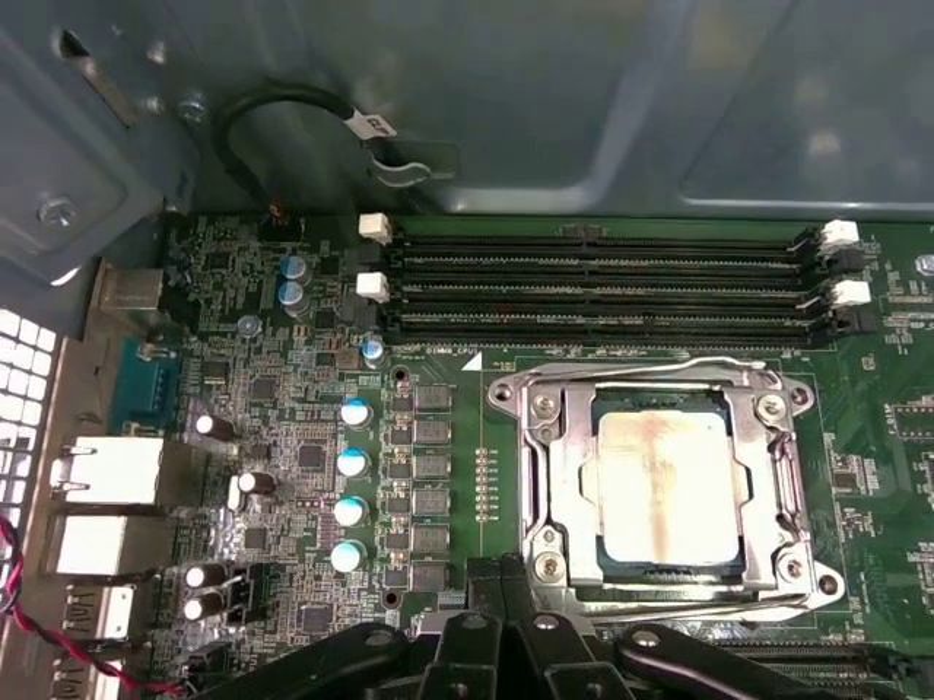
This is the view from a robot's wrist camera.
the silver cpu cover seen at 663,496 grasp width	8 cm
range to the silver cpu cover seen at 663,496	17 cm
